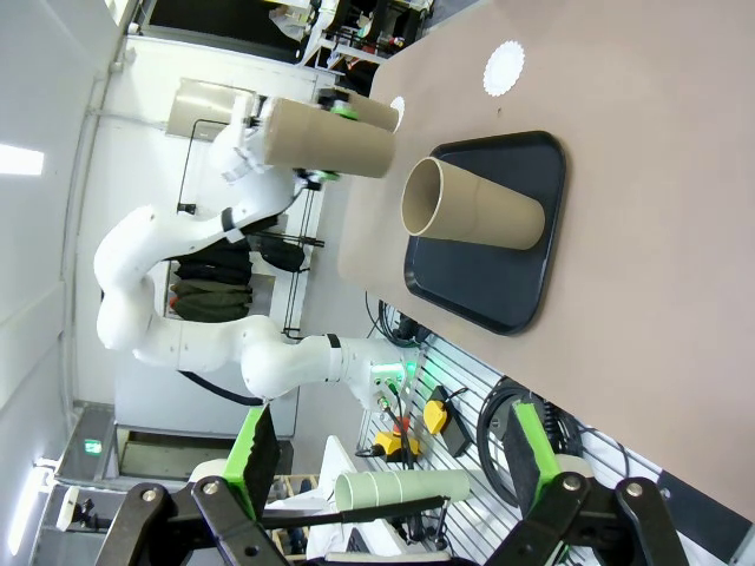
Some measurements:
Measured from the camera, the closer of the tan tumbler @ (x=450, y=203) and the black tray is the tan tumbler.
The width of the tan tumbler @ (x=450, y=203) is 73 mm.
